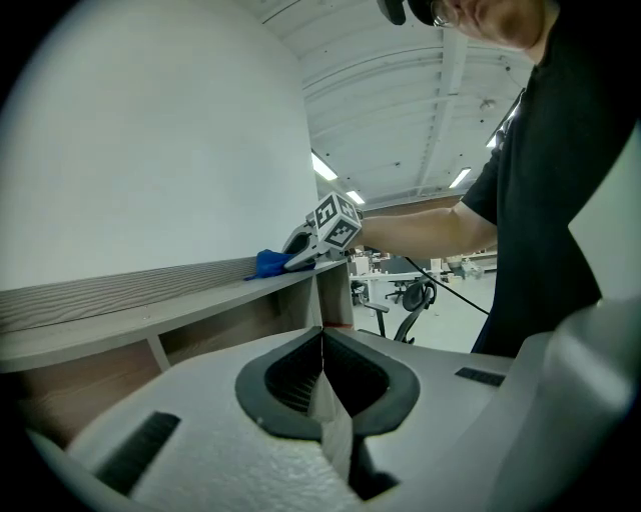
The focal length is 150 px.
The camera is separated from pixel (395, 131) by 1.76 m.
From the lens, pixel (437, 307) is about 2.32 m away.
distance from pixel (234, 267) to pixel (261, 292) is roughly 0.14 m
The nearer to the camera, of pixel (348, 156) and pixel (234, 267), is pixel (234, 267).
